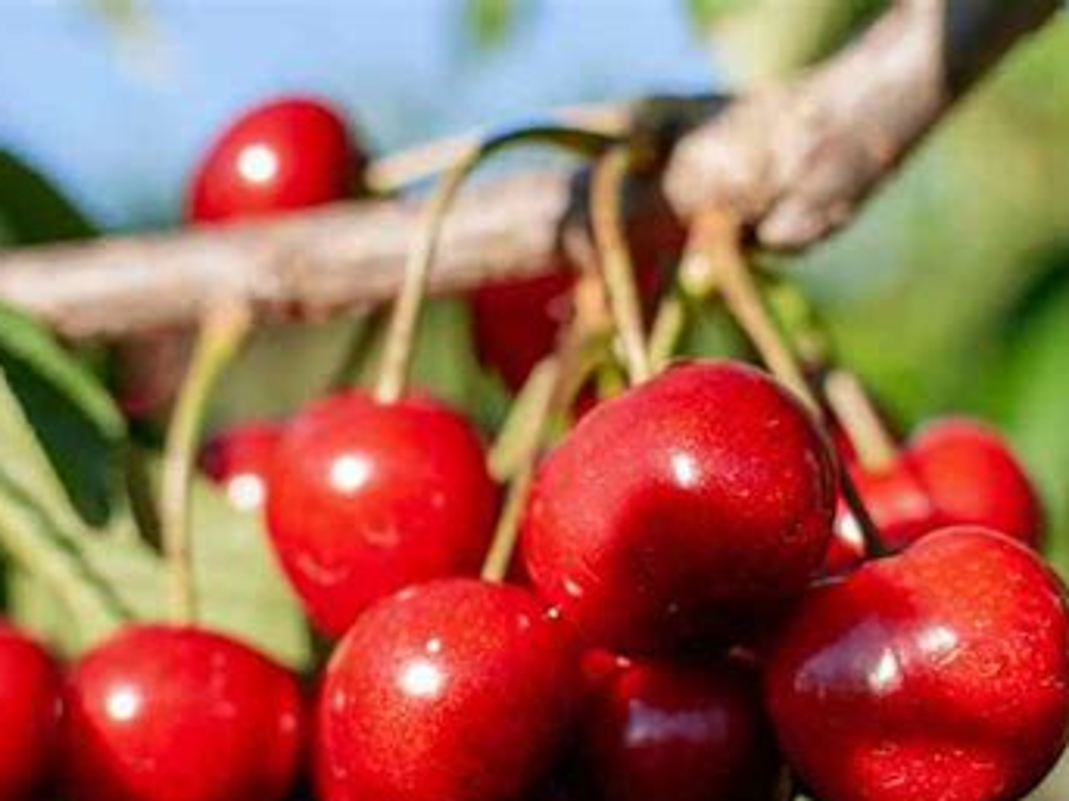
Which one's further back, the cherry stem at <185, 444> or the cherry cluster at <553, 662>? cherry stem
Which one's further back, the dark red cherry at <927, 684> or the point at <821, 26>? point at <821, 26>
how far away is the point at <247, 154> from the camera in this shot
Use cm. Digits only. 40.1
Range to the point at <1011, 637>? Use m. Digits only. 0.298
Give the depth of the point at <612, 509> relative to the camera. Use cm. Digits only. 29.7
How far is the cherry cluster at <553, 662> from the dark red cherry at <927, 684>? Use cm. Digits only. 2.9
